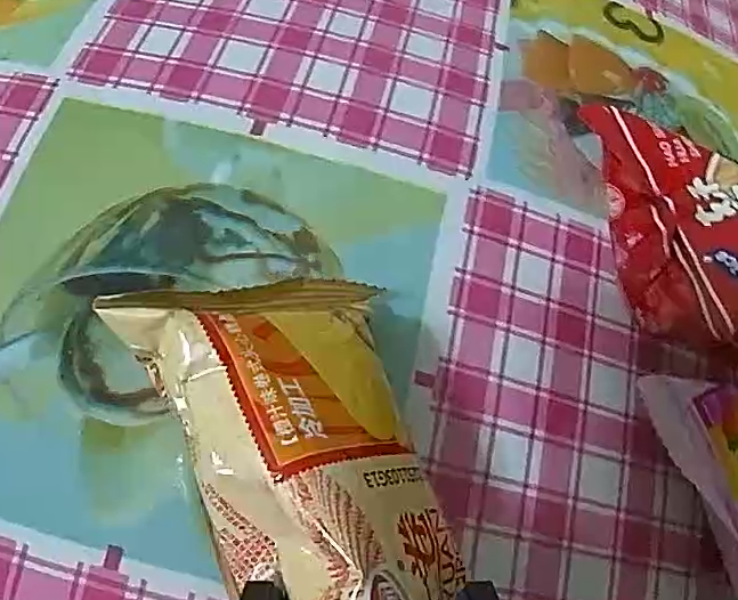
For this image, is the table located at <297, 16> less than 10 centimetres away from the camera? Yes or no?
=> no
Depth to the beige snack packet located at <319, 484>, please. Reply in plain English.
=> Roughly 10.5 centimetres.
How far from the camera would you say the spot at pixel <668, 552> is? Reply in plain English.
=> Maybe 16.3 centimetres.
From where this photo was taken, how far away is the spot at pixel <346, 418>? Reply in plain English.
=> The camera is 11.6 centimetres from the spot at pixel <346, 418>.
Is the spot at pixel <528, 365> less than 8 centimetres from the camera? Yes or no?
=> no
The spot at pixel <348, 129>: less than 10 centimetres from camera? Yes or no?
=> no
